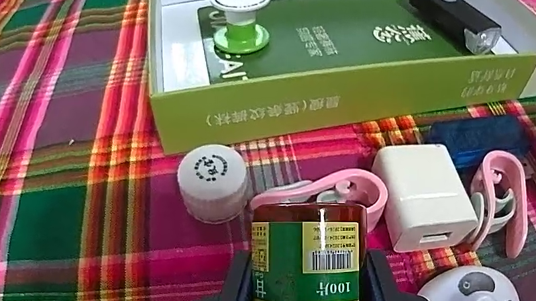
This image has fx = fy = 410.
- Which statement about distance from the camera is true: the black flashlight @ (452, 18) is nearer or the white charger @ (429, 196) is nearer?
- The white charger is nearer.
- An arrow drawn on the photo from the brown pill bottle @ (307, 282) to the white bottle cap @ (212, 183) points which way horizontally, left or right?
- Left.
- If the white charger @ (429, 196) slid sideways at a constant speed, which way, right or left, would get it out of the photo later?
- Left.
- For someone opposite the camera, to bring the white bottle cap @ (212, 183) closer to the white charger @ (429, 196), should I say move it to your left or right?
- Left.
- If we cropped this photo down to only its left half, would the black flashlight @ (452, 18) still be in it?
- No.
